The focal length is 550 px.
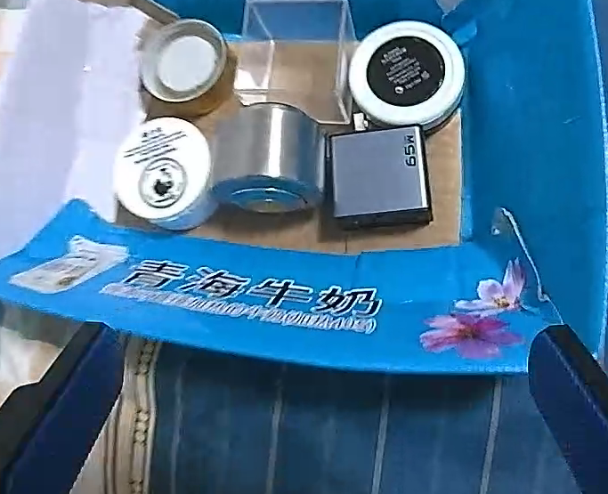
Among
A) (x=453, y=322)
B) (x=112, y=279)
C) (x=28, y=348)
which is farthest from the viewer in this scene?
(x=28, y=348)

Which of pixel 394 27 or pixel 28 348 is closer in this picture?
pixel 394 27

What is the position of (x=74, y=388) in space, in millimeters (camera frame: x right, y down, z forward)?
(-42, 27, 94)

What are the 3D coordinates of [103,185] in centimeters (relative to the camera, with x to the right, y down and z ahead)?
(-14.6, -4.2, 37.9)

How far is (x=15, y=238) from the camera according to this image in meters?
0.323

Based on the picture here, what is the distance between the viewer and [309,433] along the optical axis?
0.339 m

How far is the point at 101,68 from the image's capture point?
1.203 ft

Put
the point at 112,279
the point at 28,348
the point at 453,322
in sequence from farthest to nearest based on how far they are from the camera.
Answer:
the point at 28,348, the point at 112,279, the point at 453,322

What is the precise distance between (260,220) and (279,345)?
0.445ft

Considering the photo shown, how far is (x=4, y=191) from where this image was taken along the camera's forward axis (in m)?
0.311

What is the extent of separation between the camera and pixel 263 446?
0.343 metres

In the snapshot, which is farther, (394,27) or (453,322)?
(394,27)

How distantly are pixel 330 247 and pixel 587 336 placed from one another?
17.7 centimetres

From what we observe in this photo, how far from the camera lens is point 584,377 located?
0.090m

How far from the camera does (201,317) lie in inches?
10.56

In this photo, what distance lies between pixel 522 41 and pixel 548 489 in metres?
0.280

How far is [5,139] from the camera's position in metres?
0.307

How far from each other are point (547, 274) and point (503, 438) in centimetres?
12.3

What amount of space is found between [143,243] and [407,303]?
0.592 ft

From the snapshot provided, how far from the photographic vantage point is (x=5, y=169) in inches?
12.20

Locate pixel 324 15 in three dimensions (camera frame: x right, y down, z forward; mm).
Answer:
(13, -149, 332)

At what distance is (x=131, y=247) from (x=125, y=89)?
0.121m

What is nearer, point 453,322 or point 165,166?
point 453,322
